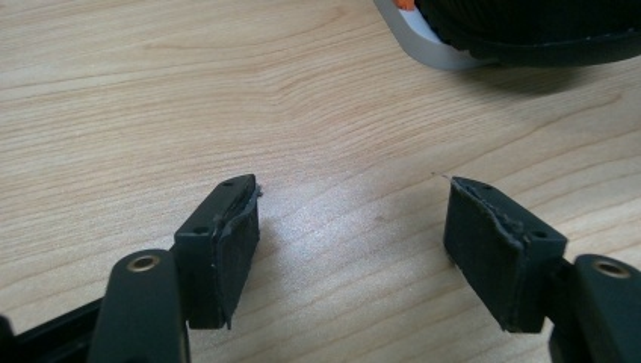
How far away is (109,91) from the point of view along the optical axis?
162mm

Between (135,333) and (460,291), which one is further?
(460,291)

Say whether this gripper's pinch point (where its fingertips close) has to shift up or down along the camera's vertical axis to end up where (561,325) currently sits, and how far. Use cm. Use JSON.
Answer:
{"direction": "down", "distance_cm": 2.2}

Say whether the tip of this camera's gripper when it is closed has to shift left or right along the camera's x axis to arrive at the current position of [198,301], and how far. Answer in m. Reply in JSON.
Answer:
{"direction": "left", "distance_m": 0.037}

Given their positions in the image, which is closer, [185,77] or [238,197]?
[238,197]

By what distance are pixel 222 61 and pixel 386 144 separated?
0.102 meters

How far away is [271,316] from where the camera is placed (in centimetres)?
11.3

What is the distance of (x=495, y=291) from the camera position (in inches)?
3.09

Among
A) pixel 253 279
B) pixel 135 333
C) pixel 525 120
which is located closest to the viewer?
pixel 135 333

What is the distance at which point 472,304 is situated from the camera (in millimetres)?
121

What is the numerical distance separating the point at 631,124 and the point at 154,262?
223 mm

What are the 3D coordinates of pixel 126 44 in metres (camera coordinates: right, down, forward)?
(-0.108, -0.077, 0.182)

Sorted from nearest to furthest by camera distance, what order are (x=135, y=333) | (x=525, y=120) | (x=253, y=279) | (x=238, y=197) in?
(x=135, y=333) → (x=238, y=197) → (x=253, y=279) → (x=525, y=120)

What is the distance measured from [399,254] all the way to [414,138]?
0.198 ft

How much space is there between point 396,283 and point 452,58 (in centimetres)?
12.3

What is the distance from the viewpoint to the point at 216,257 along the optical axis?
68mm

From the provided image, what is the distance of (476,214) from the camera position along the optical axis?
0.087 m

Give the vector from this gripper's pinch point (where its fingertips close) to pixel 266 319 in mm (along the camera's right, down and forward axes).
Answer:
(-29, 41, 0)

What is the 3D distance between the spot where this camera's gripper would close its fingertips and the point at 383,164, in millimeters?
51

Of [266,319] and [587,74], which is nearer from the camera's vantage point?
[266,319]

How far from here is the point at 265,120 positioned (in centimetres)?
16.5

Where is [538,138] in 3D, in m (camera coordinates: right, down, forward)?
(0.111, -0.021, 0.164)

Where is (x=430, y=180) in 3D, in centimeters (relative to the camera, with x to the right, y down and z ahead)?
(5.2, 0.0, 15.3)

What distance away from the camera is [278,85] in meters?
0.177

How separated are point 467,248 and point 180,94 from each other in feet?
0.493

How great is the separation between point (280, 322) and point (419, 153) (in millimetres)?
100

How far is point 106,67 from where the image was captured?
17.2 cm
